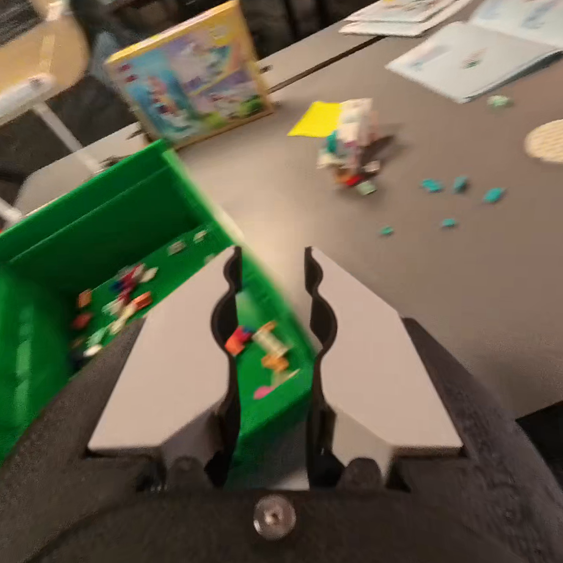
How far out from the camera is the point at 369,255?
0.994 feet

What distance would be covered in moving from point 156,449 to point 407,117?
0.46 metres

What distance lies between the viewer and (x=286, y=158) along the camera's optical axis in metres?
0.45

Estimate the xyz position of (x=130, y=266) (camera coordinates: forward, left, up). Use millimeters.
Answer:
(398, 178, 17)

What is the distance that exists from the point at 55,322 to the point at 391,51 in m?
0.60

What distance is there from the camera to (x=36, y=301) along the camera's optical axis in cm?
34.9

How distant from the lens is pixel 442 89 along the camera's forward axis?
42.3 centimetres

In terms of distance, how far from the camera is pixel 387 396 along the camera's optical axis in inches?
2.86

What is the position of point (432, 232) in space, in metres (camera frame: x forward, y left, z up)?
(0.297, -0.130, 0.042)

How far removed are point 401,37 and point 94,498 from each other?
700mm

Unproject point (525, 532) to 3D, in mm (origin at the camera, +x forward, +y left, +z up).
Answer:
(52, -37, -39)

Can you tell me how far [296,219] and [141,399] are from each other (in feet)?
1.02

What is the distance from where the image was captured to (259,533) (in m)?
0.05

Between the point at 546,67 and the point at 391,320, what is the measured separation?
0.47 m

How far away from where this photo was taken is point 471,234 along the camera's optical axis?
0.927 ft

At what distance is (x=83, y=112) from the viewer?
132.02 inches

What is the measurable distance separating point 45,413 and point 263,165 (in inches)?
16.69

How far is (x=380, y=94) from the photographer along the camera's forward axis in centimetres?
46.8
